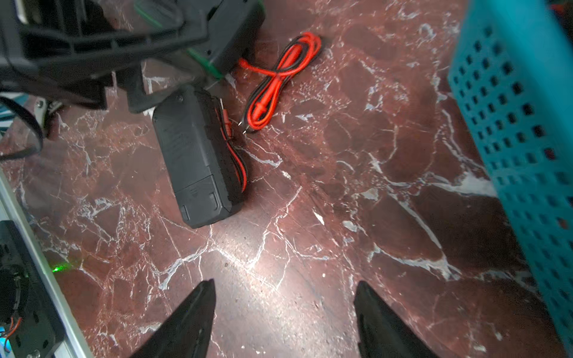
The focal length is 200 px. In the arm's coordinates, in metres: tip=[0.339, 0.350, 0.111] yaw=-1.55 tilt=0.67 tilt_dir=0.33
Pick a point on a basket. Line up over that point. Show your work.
Basket: at (511, 123)
Spot straight below the gripper: (306, 253)
Offset right in the image ≈ 0.120 m
Offset up in the image ≈ 0.081 m
Image right, in the arm's axes = (cos(yaw), sin(yaw)) = (cos(-1.55), sin(-1.55)) = (0.021, -1.000)
Image up, in the arm's axes = (-sin(yaw), cos(yaw)) = (1.000, 0.021)
Move = offset right × image right + offset up × image up = 0.120 × (0.021, -1.000) + 0.081 × (1.000, 0.021) = (0.084, -0.118) m
Goal = tip + move = (0.339, 0.350) + (0.084, -0.118) = (0.423, 0.232) m
Length of the move = √(0.084² + (-0.118)²) = 0.145 m
Lined up before moving (within 0.02 m)? 0.145 ≥ 0.02, so no
